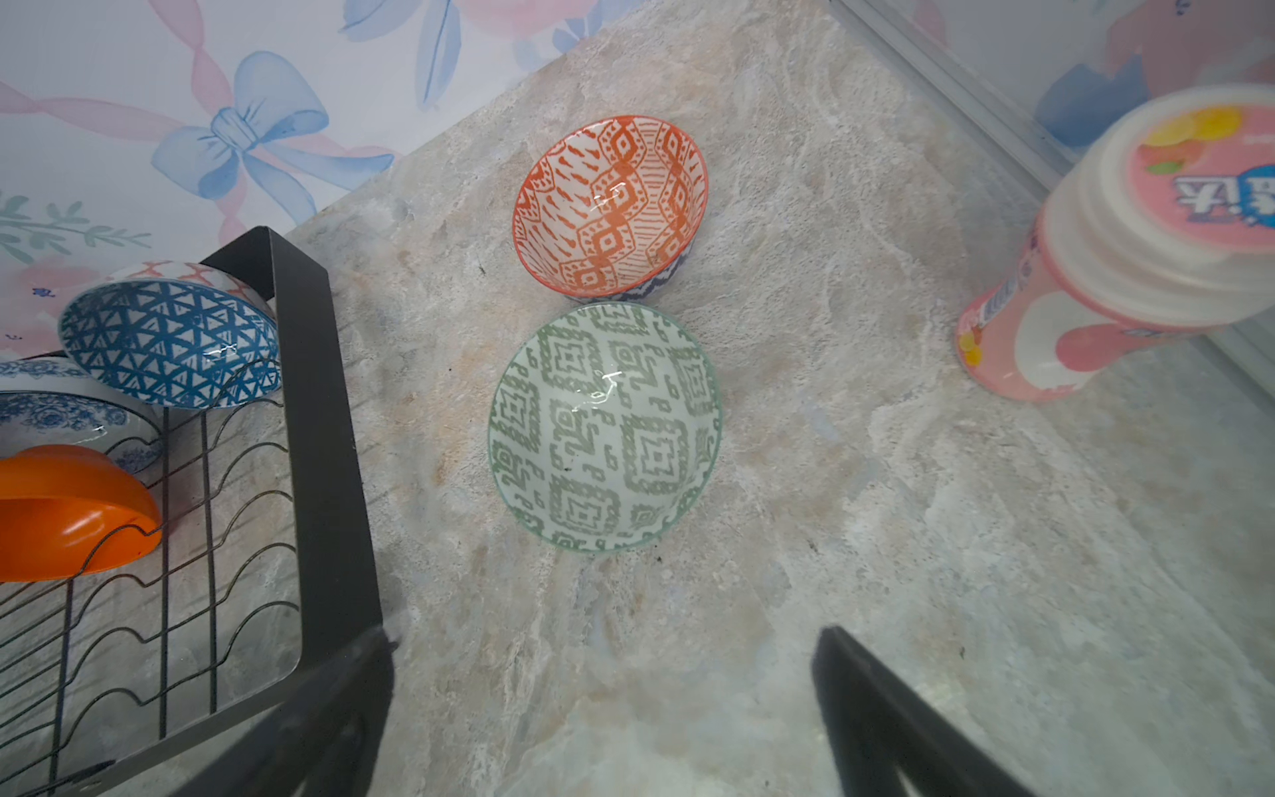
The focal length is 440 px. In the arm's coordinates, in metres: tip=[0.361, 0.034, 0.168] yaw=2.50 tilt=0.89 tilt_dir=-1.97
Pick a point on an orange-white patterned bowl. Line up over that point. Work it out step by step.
Orange-white patterned bowl: pixel (613, 197)
Spot straight below the gripper: (683, 615)
Gap right in the image ~ -0.026 m
Gap up in the image ~ 0.247 m
Image right, in the arm's axes = (cos(yaw), sin(yaw)) = (cos(2.50), sin(2.50)) = (-0.801, 0.598)
Image up, in the arm's axes = (-sin(yaw), cos(yaw)) = (-0.598, -0.801)
Move = gap right * image right + gap up * image up = -0.026 * (-0.801, 0.598) + 0.247 * (-0.598, -0.801) = (-0.127, -0.213) m
Goal = tip + move = (0.361, 0.034) + (-0.127, -0.213) = (0.234, -0.179) m
Distance to move = sqrt((-0.127)**2 + (-0.213)**2) = 0.248 m
Lined up already (within 0.02 m)? 0.248 >= 0.02, so no
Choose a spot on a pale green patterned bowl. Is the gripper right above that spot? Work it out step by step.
Pale green patterned bowl: pixel (604, 430)
Spot straight below the gripper: (683, 615)
Gap right in the image ~ -0.040 m
Gap up in the image ~ 0.096 m
Image right, in the arm's axes = (cos(yaw), sin(yaw)) = (cos(2.50), sin(2.50)) = (-0.801, 0.598)
Image up, in the arm's axes = (-sin(yaw), cos(yaw)) = (-0.598, -0.801)
Move = gap right * image right + gap up * image up = -0.040 * (-0.801, 0.598) + 0.096 * (-0.598, -0.801) = (-0.025, -0.101) m
Goal = tip + move = (0.361, 0.034) + (-0.025, -0.101) = (0.336, -0.067) m
Distance to move = sqrt((-0.025)**2 + (-0.101)**2) = 0.104 m
Lined up (within 0.02 m)? 0.104 >= 0.02, so no
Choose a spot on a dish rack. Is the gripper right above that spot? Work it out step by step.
Dish rack: pixel (148, 654)
Spot straight below the gripper: (683, 615)
Gap right in the image ~ -0.384 m
Gap up in the image ~ -0.026 m
Image right, in the arm's axes = (cos(yaw), sin(yaw)) = (cos(2.50), sin(2.50)) = (-0.801, 0.598)
Image up, in the arm's axes = (-sin(yaw), cos(yaw)) = (-0.598, -0.801)
Move = gap right * image right + gap up * image up = -0.384 * (-0.801, 0.598) + (-0.026) * (-0.598, -0.801) = (0.323, -0.209) m
Goal = tip + move = (0.361, 0.034) + (0.323, -0.209) = (0.684, -0.175) m
Distance to move = sqrt(0.323**2 + (-0.209)**2) = 0.385 m
Lined up (within 0.02 m)? 0.385 >= 0.02, so no
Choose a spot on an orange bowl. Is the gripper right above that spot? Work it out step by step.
Orange bowl: pixel (82, 516)
Spot straight below the gripper: (683, 615)
Gap right in the image ~ -0.399 m
Gap up in the image ~ 0.059 m
Image right, in the arm's axes = (cos(yaw), sin(yaw)) = (cos(2.50), sin(2.50)) = (-0.801, 0.598)
Image up, in the arm's axes = (-sin(yaw), cos(yaw)) = (-0.598, -0.801)
Move = gap right * image right + gap up * image up = -0.399 * (-0.801, 0.598) + 0.059 * (-0.598, -0.801) = (0.284, -0.286) m
Goal = tip + move = (0.361, 0.034) + (0.284, -0.286) = (0.645, -0.252) m
Distance to move = sqrt(0.284**2 + (-0.286)**2) = 0.403 m
Lined up (within 0.02 m)? 0.403 >= 0.02, so no
